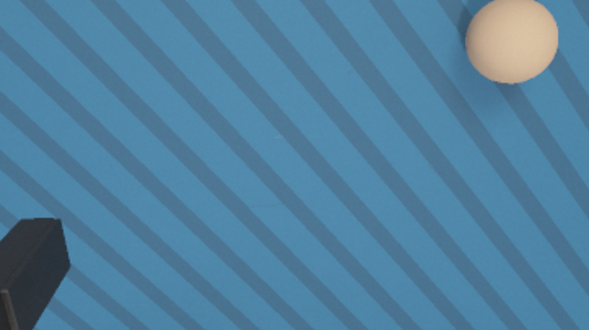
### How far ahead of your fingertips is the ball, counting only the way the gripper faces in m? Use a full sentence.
The along-axis distance from the fingertips to the ball works out to 0.139 m.

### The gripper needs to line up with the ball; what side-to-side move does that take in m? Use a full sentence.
To line the gripper up with the ball, it needs to move 0.085 m right.

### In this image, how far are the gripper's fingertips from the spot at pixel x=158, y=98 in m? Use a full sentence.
The distance separating the spot at pixel x=158, y=98 from the fingertips is 0.195 m.

